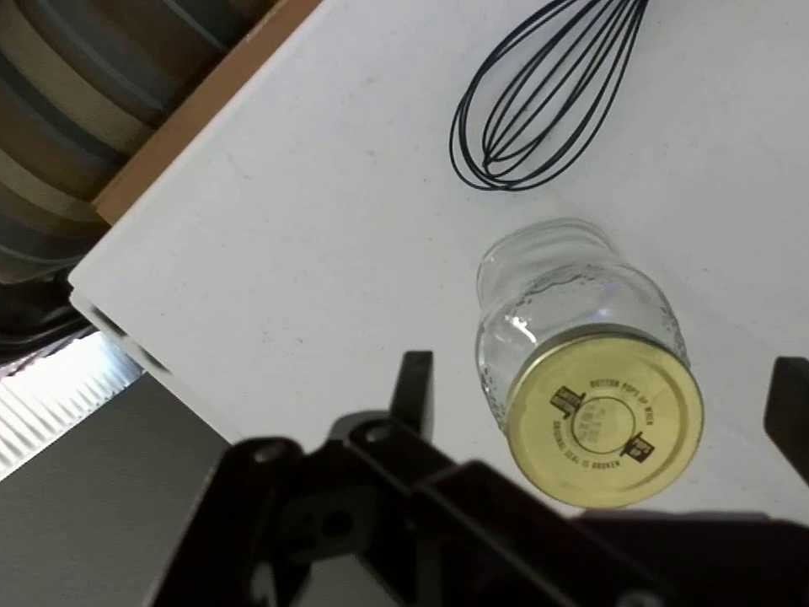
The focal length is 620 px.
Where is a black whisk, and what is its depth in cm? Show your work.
Pixel: (550, 93)
Edge pixels: (490, 53), (604, 120)
Span in pixels = √((604 − 490)² + (120 − 53)²) = 132 px
True span ≈ 7.3 cm
Depth = focal length × true span / span in pixels = 620 × 7.3 / 132 = 34.3 cm
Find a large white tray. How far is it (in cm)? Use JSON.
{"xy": [330, 210], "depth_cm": 36.6}
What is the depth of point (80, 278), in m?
0.376
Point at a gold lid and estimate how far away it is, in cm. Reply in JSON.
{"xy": [605, 417], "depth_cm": 20.4}
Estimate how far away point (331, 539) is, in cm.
11.2
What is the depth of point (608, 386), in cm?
20.1
